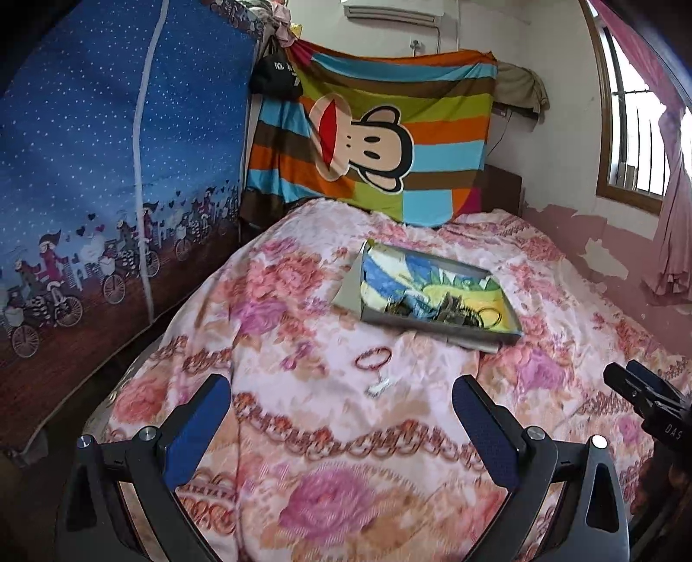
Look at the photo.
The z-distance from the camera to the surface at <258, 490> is 0.191 metres.
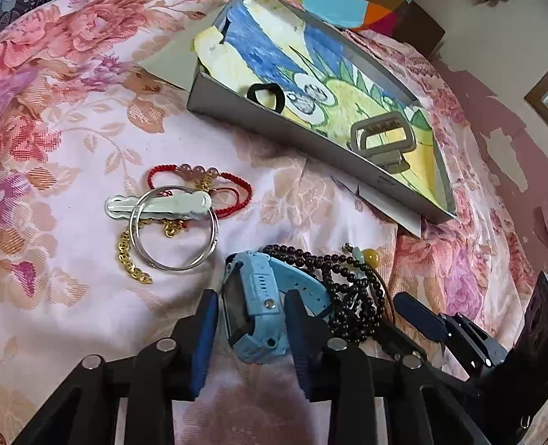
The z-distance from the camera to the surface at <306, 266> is 0.153 metres.
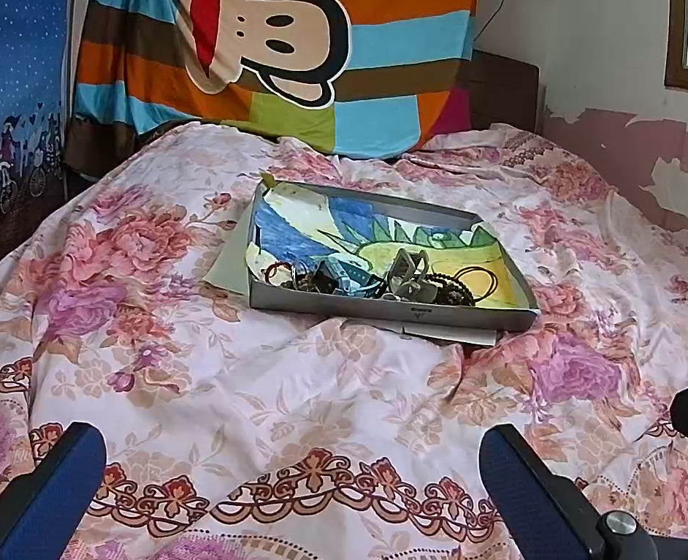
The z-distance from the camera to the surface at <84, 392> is 0.295 metres.
